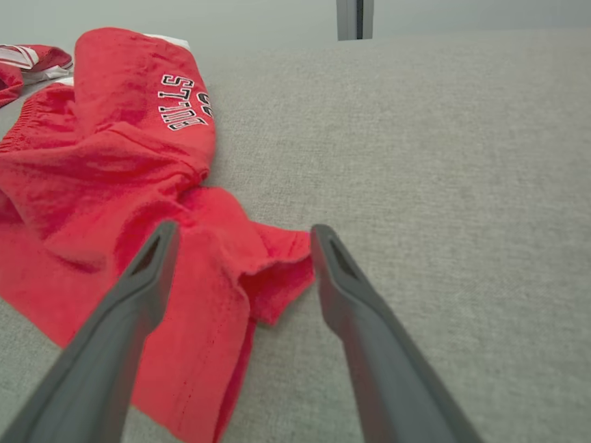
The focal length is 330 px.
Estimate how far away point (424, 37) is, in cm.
32.6
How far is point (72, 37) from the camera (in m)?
0.809
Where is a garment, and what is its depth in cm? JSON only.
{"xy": [48, 206], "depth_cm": 18.4}
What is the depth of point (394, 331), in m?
0.070
